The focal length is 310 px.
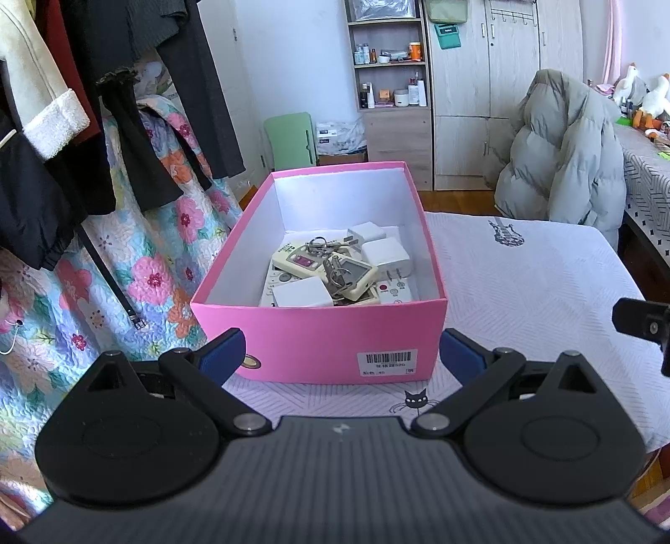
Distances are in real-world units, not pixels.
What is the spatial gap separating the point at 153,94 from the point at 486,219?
1.075 m

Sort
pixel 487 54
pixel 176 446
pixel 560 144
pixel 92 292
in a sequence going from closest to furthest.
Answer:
pixel 176 446, pixel 92 292, pixel 560 144, pixel 487 54

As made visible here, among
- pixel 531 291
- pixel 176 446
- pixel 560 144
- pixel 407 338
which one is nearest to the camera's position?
pixel 176 446

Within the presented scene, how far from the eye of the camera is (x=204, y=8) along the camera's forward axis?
1405mm

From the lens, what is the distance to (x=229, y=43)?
1763mm

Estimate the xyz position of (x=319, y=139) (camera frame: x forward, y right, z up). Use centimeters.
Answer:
(214.1, -13.5, 87.2)

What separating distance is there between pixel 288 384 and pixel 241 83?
2.358 m

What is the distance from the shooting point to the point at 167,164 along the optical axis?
3.023 ft

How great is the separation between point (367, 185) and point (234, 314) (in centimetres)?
29.6

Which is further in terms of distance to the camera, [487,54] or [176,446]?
[487,54]

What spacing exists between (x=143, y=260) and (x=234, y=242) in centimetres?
59.1

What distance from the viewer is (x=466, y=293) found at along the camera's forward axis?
35.9cm

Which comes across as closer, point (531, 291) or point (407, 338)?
point (407, 338)

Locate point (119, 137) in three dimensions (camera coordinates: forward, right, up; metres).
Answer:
(0.730, -0.669, 0.374)

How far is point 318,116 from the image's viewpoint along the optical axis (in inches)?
88.52

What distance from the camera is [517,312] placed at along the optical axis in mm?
323

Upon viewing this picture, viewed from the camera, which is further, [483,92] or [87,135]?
[483,92]

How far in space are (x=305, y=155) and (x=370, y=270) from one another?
2.284 m

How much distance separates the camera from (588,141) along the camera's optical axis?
0.615 m

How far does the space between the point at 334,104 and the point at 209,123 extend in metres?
1.524

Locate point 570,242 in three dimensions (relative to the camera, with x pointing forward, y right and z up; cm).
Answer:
(40.4, 37.4, 2.9)

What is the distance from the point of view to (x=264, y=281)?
40.4 centimetres

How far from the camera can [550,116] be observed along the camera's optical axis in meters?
0.776
